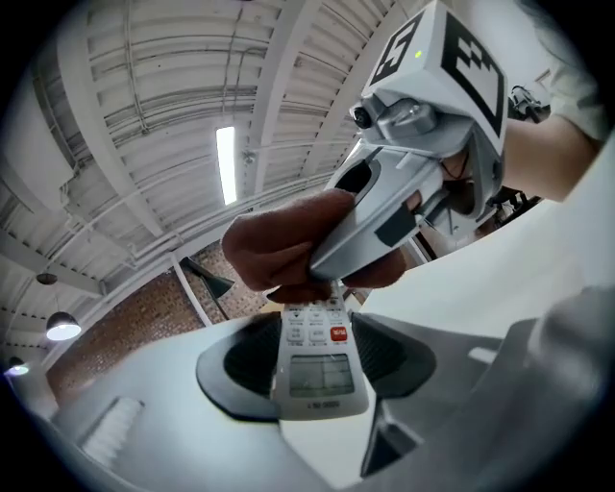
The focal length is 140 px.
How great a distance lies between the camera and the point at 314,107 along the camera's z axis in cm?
203.5

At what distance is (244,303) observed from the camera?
88.39 inches

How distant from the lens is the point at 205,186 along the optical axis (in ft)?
6.631

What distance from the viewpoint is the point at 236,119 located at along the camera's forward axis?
147.3 centimetres

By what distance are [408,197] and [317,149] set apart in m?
3.591

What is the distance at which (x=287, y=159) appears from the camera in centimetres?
290.6

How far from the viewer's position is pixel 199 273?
1.609 feet

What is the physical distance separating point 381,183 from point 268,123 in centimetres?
221.3

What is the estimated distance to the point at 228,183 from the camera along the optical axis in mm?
1645

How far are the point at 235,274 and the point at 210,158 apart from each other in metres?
1.927

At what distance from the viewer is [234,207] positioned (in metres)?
2.471

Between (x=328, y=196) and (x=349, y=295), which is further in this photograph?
(x=349, y=295)

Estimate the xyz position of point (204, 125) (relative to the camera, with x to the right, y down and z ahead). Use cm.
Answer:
(-129.9, -143.1, 124.0)

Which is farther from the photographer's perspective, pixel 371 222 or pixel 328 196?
pixel 328 196

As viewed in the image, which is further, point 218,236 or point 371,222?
point 218,236

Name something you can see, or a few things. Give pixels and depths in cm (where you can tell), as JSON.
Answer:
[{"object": "white remote control", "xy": [310, 380]}, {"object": "cloth", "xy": [273, 253], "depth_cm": 10.6}]

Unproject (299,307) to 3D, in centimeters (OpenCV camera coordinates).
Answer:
(-1.0, 5.5, 11.7)

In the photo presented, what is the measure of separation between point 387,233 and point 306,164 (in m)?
3.869
